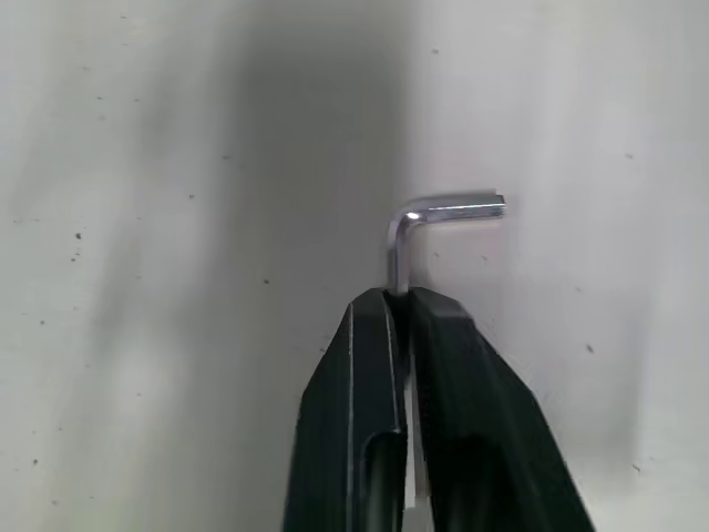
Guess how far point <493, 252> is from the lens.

0.102 m

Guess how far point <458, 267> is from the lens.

0.101 m

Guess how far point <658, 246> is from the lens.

0.100 m

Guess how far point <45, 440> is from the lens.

0.103 m

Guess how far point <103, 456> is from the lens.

0.102 m

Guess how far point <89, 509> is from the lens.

0.101 m

